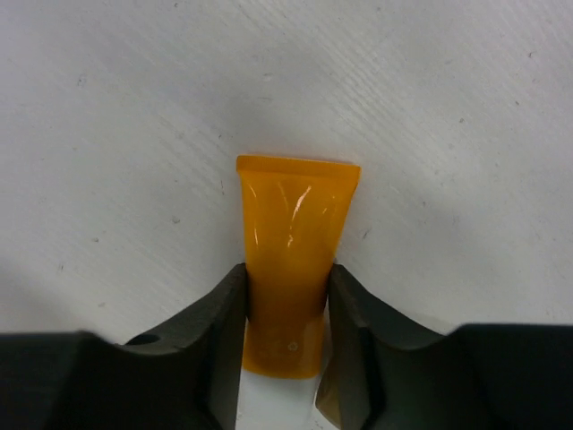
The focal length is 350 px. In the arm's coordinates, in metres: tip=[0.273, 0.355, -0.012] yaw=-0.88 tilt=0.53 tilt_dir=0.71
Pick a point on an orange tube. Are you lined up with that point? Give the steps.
Orange tube: at (295, 199)
Where the gripper would land: (286, 272)
Gap right in the image ≈ 0.004 m
Gap up in the image ≈ 0.037 m
Image right, in the arm's axes = (cos(yaw), sin(yaw)) = (cos(-0.88), sin(-0.88)) = (0.637, -0.771)
Image up, in the arm's axes = (-sin(yaw), cos(yaw)) = (0.771, 0.637)
Move = gap right × image right + gap up × image up = 0.004 × (0.637, -0.771) + 0.037 × (0.771, 0.637) = (0.031, 0.020) m
Goal = tip + move = (0.273, 0.355) + (0.031, 0.020) = (0.304, 0.375) m
Length of the move = √(0.031² + 0.020²) = 0.037 m
Lined up (within 0.02 m)? 0.037 ≥ 0.02, so no
